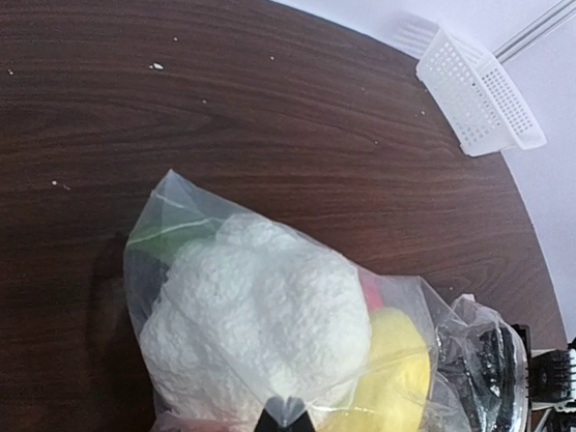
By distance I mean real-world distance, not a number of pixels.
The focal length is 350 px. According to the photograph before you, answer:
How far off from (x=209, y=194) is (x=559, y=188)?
788 mm

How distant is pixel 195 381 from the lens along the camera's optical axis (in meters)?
0.111

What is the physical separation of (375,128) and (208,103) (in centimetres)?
21.5

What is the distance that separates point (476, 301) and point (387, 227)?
0.536 ft

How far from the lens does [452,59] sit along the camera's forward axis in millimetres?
489

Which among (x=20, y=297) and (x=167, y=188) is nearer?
(x=20, y=297)

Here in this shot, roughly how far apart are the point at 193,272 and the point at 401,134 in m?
0.390

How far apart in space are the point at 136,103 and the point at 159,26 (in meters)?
0.109

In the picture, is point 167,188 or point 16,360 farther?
point 167,188

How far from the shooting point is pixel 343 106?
15.48 inches

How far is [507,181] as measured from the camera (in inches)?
25.02

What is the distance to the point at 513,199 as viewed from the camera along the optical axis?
2.025 ft

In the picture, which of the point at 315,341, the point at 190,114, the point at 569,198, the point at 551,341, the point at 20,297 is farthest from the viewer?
the point at 569,198

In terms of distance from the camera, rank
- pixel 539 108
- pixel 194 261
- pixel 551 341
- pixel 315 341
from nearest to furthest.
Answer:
pixel 315 341, pixel 194 261, pixel 551 341, pixel 539 108

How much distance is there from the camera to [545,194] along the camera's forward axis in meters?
0.663

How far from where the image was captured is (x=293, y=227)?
280 mm

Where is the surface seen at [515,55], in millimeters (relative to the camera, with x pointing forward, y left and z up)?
(685, -568, 408)

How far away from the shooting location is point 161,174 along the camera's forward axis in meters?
0.235

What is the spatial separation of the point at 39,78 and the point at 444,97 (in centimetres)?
57.3

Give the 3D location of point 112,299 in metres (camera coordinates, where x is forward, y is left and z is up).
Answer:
(0.184, 0.104, -0.049)

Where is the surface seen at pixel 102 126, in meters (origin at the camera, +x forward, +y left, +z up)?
(0.224, 0.135, 0.066)

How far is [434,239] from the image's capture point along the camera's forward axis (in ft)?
1.261

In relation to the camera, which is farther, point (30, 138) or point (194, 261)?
point (30, 138)
